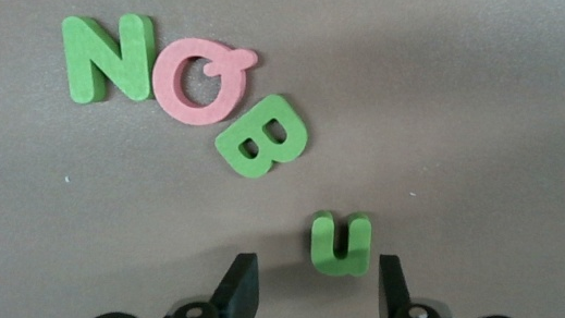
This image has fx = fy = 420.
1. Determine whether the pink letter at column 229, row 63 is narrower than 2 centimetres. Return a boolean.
False
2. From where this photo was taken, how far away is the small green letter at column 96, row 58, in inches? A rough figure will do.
The small green letter at column 96, row 58 sits about 6 inches away.
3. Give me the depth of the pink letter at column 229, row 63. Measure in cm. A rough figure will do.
15 centimetres.
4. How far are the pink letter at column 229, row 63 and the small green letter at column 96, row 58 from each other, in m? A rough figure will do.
It's about 0.05 metres.
